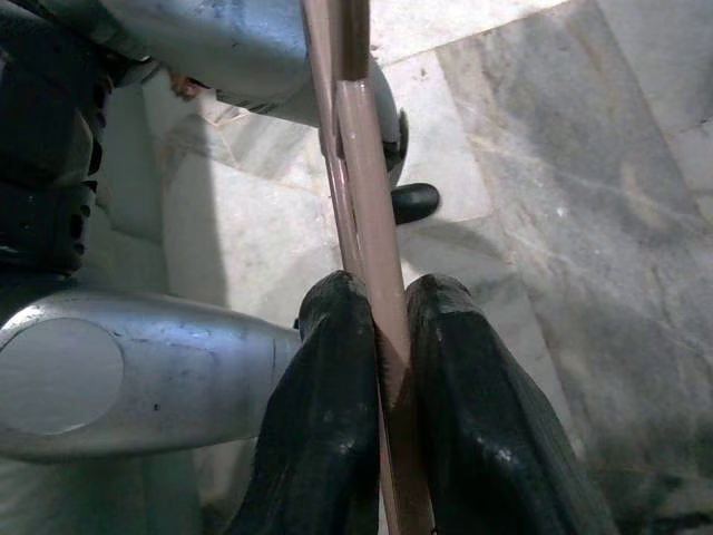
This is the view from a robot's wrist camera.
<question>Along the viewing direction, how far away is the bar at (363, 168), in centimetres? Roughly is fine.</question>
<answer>9</answer>
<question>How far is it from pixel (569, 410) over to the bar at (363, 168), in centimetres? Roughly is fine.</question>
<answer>74</answer>
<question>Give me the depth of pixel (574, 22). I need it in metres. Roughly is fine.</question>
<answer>0.79</answer>
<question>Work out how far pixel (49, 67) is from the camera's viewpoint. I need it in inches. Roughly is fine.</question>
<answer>10</answer>
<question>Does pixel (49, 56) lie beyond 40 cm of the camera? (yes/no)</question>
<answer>No.</answer>
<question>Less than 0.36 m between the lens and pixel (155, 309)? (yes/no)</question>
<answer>Yes.</answer>
